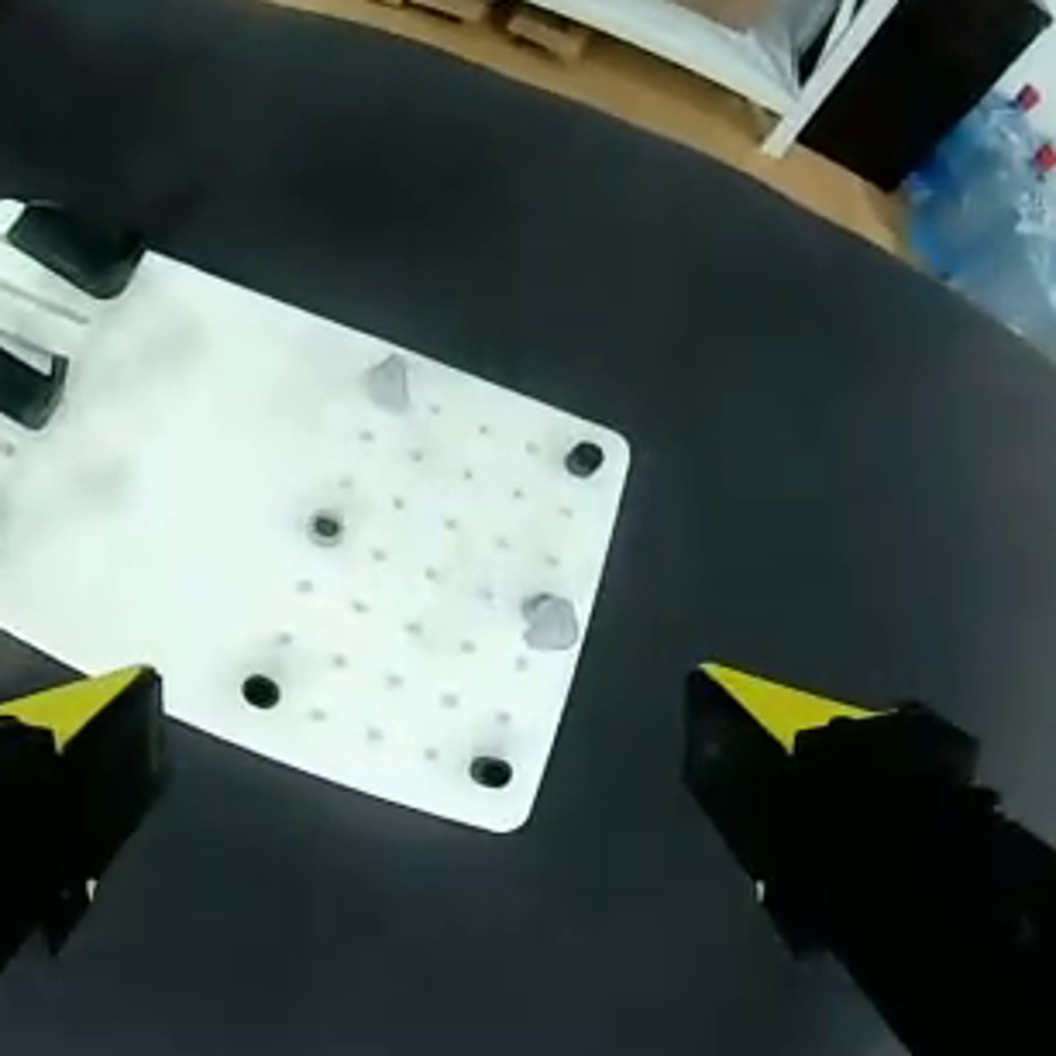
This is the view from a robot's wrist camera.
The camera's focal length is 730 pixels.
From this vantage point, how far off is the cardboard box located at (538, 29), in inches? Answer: 57 inches.
